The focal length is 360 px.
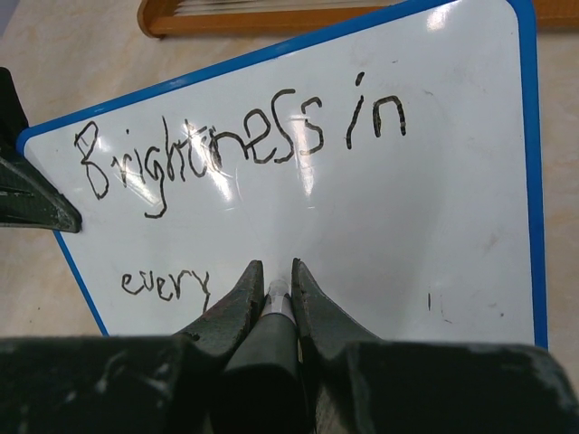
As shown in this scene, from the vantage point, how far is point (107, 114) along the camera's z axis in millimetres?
208

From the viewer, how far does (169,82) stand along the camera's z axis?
19.0cm

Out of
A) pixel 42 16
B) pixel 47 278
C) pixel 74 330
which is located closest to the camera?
pixel 74 330

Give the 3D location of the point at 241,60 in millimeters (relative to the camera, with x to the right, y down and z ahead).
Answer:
(-24, -80, 175)

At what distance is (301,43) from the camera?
0.165 m

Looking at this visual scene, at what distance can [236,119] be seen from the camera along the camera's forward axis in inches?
7.36

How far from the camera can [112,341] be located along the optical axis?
41 millimetres

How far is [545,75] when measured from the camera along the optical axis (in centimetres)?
26.8

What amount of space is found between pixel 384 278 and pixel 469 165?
7.3cm

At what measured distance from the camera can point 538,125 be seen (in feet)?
0.492

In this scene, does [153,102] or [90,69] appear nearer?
[153,102]

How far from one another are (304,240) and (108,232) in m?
0.139

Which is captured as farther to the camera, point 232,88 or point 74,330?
point 74,330

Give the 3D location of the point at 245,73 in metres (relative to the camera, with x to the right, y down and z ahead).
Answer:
(-0.022, -0.073, 0.177)

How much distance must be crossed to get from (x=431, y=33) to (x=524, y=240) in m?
0.106

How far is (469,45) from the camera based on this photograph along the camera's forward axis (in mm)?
147

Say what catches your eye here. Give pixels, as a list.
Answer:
- marker pen (277, 294)

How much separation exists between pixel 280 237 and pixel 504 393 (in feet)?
0.561
